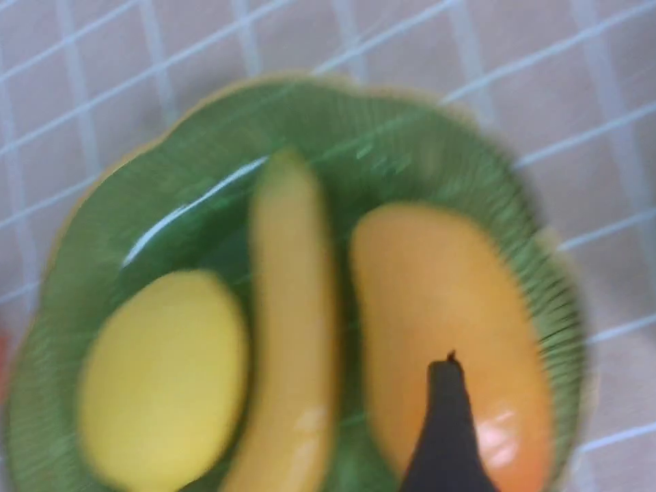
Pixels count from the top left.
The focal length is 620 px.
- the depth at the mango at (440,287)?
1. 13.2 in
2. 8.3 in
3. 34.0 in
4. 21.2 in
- 2. 8.3 in
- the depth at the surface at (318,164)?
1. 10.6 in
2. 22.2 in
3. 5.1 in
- 1. 10.6 in
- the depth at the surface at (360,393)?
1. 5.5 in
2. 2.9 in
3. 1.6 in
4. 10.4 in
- 4. 10.4 in
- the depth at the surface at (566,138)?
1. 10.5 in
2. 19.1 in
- 1. 10.5 in
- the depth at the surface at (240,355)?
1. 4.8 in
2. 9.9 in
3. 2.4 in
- 2. 9.9 in
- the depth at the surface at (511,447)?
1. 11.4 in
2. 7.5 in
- 2. 7.5 in
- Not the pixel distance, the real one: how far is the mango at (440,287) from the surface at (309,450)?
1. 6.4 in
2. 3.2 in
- 2. 3.2 in
